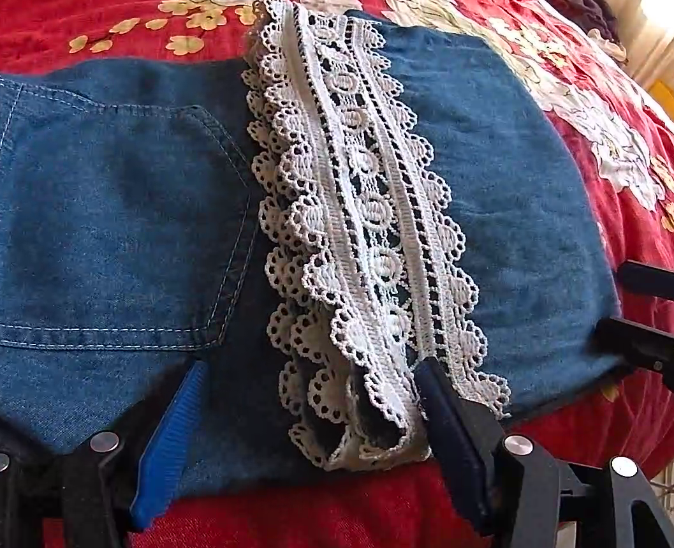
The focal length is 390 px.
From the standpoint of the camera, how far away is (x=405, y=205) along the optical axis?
0.442 feet

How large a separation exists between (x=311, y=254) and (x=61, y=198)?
87 millimetres

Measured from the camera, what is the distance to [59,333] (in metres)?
0.090

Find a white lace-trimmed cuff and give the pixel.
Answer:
[359, 222]

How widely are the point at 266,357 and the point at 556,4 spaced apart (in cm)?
179.3

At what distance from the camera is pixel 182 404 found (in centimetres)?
8.7

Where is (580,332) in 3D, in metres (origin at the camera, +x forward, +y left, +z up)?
(0.148, -0.108, -0.026)

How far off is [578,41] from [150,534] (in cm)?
61.1

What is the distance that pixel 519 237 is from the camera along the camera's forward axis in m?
0.150

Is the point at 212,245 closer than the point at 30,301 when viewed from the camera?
No

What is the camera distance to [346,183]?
12.7cm

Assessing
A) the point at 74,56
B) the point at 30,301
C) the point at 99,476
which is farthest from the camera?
the point at 74,56

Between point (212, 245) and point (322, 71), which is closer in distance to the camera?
point (212, 245)

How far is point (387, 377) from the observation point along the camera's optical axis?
10.4 cm

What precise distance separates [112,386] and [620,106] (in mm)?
458

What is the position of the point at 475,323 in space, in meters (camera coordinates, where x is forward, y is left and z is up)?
(0.132, -0.049, -0.017)

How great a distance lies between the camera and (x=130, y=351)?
0.098 metres

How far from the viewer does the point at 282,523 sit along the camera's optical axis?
0.098m
